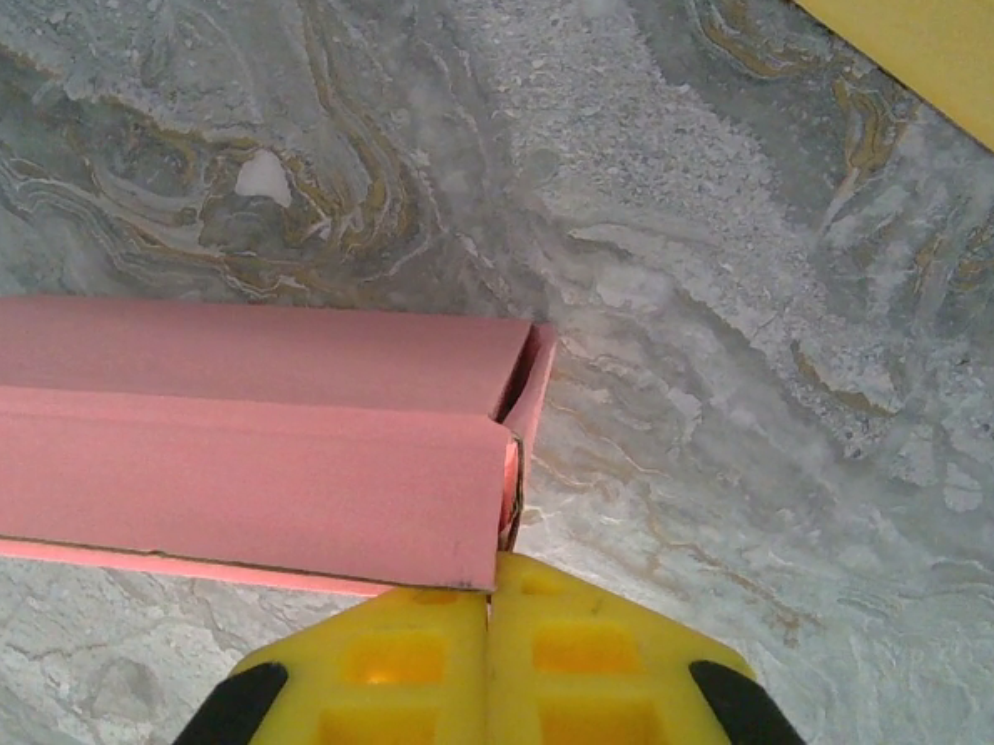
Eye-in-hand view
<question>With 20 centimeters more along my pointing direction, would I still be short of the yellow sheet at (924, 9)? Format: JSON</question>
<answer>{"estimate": false}</answer>
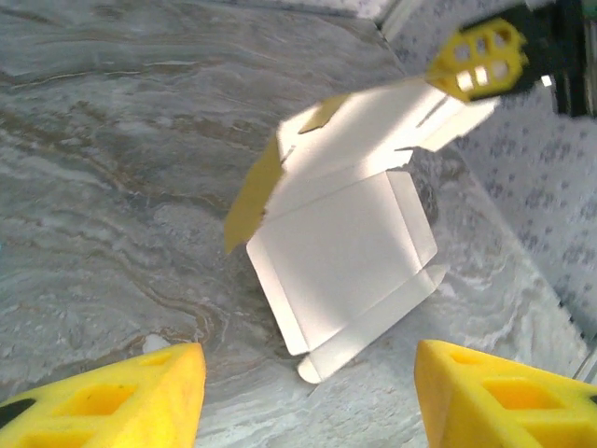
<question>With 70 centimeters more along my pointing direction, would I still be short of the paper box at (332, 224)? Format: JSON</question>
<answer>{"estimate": false}</answer>
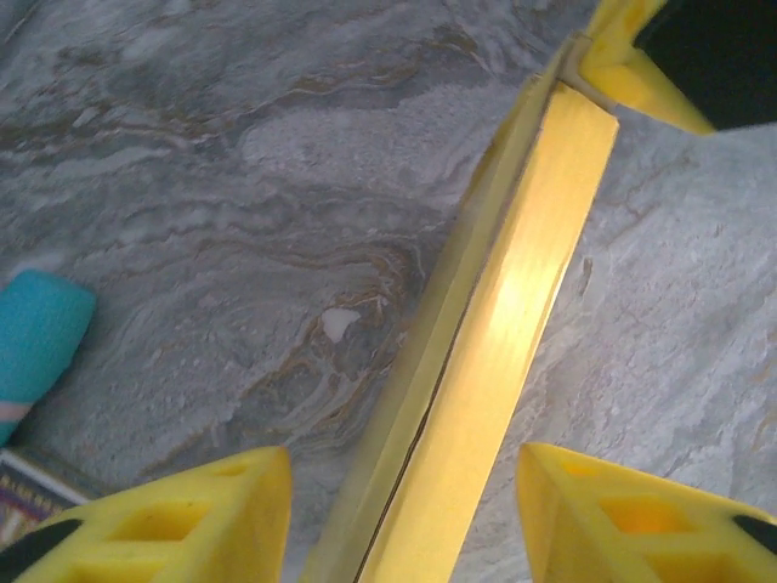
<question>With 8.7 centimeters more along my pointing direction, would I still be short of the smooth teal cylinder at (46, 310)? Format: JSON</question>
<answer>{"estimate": true}</answer>
